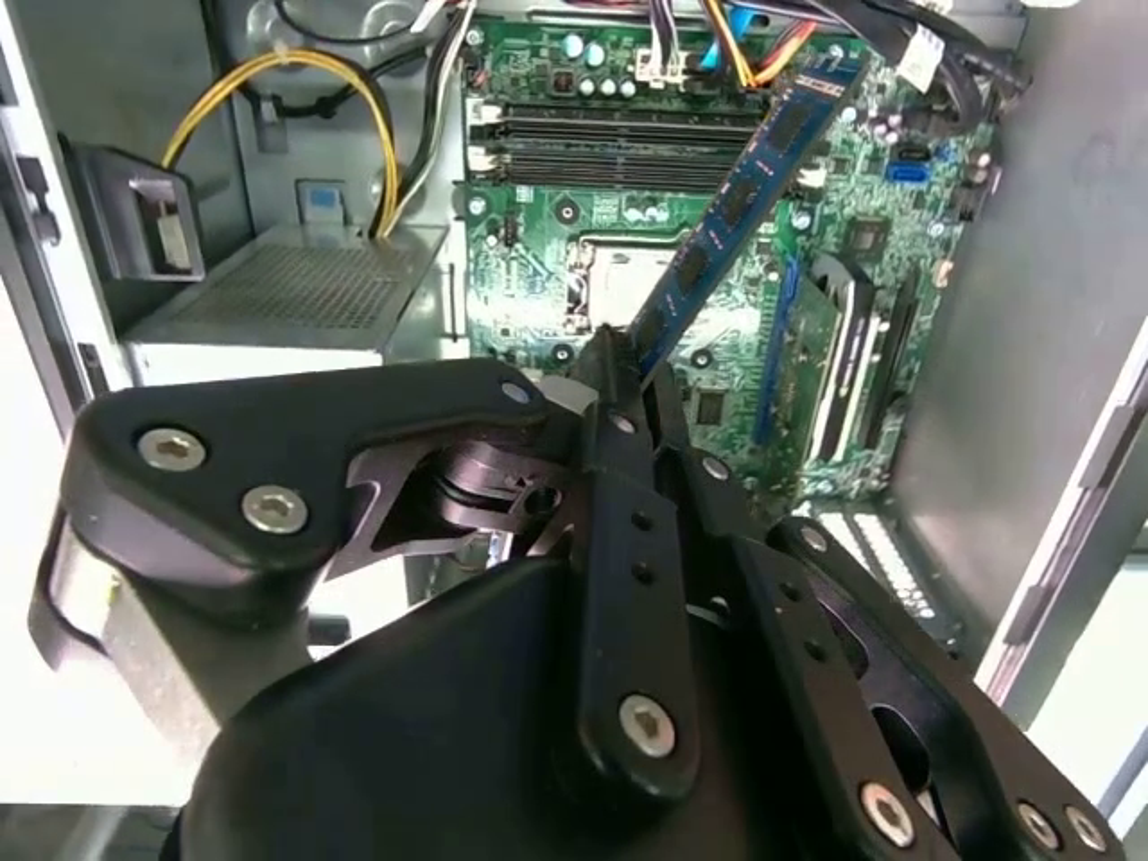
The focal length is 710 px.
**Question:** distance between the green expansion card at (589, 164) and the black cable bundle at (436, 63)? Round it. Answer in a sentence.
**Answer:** They're about 3 inches apart.

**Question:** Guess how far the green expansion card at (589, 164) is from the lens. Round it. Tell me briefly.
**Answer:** Maybe 13 inches.

